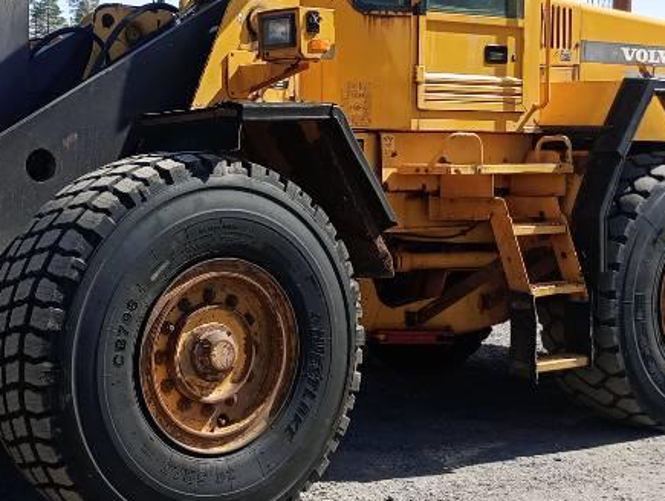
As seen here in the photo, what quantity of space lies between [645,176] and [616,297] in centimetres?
68

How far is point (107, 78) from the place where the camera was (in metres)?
4.75

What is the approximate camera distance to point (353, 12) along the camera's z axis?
551cm

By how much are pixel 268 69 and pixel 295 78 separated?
0.29m

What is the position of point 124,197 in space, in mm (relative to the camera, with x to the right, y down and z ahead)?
(-725, -184, 4313)

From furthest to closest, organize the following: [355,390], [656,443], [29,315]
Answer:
1. [656,443]
2. [355,390]
3. [29,315]

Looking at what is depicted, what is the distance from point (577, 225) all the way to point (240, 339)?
7.57 ft

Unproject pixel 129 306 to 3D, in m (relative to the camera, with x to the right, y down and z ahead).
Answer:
(-0.70, 0.19, 4.27)

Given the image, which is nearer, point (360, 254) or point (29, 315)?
point (29, 315)

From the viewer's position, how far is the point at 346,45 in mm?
5528

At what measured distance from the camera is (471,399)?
7.31 m

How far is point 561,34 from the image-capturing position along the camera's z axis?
21.3ft

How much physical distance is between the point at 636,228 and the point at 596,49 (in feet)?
3.48

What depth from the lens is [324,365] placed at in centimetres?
481

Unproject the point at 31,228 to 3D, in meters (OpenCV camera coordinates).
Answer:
(-1.06, -0.08, 4.34)

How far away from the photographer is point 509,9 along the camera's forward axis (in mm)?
6143

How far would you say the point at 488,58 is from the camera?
6.05 m

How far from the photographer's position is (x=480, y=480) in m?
5.59

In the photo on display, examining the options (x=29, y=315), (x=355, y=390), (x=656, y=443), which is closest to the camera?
(x=29, y=315)

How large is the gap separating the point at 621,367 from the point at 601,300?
344 mm

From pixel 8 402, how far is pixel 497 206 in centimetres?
277

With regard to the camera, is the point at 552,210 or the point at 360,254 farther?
the point at 552,210
